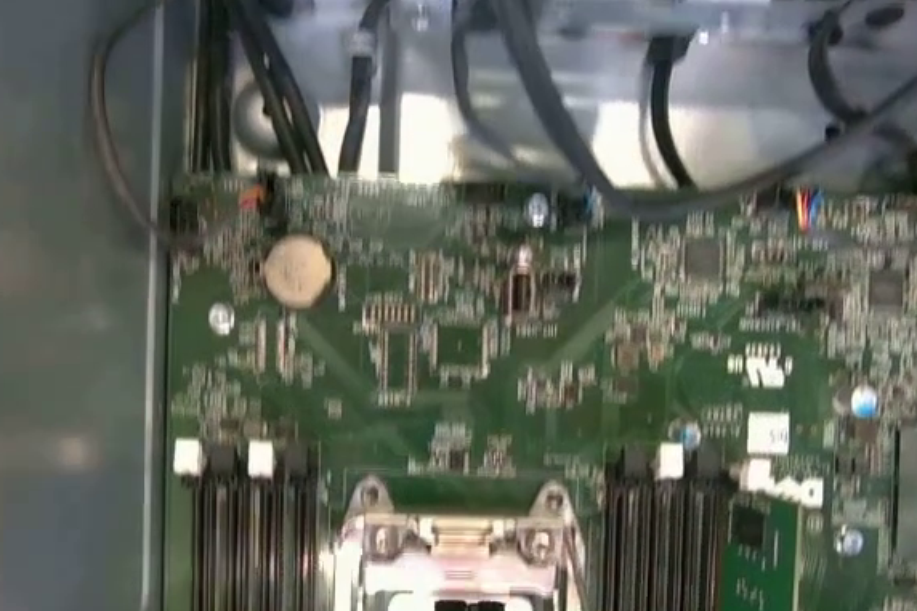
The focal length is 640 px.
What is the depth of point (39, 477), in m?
0.134
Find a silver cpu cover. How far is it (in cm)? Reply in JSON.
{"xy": [456, 536], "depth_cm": 18.8}
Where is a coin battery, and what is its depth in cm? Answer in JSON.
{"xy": [297, 270], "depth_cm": 18.7}
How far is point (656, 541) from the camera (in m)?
0.192
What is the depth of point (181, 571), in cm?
19.1
